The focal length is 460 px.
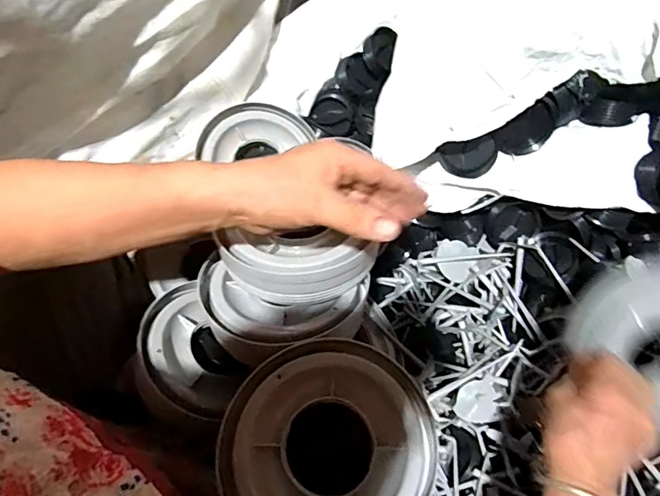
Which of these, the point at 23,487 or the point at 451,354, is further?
the point at 451,354

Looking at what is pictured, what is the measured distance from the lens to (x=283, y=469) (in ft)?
1.122

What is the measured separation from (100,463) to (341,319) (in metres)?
0.205

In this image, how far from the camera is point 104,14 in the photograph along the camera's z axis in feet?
1.534

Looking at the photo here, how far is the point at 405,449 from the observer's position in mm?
344

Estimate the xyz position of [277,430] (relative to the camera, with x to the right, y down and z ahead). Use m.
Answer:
(-0.039, 0.139, 0.355)

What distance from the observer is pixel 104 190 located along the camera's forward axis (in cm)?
31.4

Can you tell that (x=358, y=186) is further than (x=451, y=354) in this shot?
No

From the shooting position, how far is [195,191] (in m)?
0.305

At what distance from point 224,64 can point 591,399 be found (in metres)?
0.579

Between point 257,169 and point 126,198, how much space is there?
0.089m

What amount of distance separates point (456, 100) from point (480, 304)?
26.3 centimetres

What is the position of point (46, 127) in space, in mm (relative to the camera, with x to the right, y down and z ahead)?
(-306, -131, 519)

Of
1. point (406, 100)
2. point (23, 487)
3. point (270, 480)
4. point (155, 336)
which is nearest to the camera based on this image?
point (23, 487)

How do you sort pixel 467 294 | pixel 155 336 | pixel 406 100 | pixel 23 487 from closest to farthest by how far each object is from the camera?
pixel 23 487 < pixel 155 336 < pixel 406 100 < pixel 467 294

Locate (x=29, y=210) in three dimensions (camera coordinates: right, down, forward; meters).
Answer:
(-0.195, -0.024, 0.312)

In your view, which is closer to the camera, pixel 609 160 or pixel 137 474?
pixel 137 474

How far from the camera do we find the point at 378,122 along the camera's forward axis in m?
0.541

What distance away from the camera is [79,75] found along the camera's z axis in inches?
19.47

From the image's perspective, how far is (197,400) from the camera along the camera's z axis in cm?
41.9

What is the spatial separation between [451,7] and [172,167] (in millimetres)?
413

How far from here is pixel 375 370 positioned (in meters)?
0.372

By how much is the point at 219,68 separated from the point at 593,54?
464mm
